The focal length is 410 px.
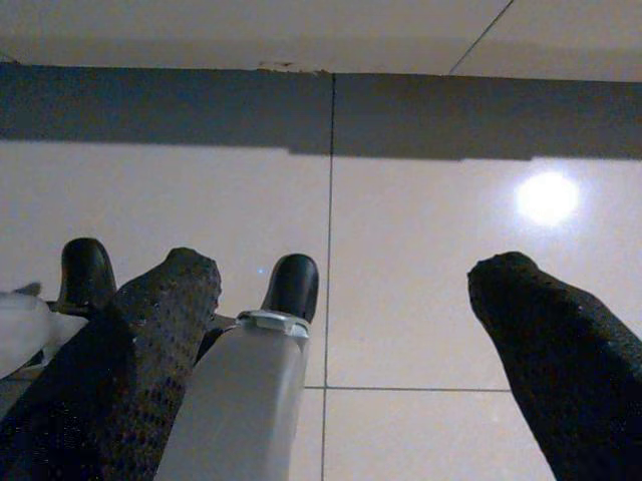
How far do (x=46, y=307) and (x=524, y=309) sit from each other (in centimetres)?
44.4

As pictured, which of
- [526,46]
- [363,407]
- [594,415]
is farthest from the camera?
[363,407]

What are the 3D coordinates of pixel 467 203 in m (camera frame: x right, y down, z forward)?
(0.234, -0.050, 0.635)

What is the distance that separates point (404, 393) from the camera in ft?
2.030

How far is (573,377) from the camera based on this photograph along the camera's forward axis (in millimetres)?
66

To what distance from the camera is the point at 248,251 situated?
2.067ft

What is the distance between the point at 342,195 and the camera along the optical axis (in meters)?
0.632

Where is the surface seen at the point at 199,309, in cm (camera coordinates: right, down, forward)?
(-2.7, 1.6, 8.9)

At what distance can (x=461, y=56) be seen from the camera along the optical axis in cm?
53.2

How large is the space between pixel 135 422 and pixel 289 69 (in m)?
0.586

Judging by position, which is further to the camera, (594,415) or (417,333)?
(417,333)

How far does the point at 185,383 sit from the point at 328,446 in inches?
24.11

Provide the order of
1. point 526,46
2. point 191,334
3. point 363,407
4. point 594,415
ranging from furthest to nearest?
point 363,407
point 526,46
point 191,334
point 594,415

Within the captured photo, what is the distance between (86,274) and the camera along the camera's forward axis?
0.606 meters

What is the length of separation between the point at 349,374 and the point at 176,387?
582mm

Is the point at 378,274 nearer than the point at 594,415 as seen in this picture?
No

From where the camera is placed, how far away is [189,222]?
0.629m

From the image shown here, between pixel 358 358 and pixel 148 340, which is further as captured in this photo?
pixel 358 358

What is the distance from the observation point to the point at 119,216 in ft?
2.055

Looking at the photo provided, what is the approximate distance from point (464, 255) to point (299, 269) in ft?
0.855

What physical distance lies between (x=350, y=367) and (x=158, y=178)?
16.53 inches

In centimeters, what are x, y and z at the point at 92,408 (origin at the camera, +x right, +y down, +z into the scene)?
(-3.1, 2.4, 5.4)

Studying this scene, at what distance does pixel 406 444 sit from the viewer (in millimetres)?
616
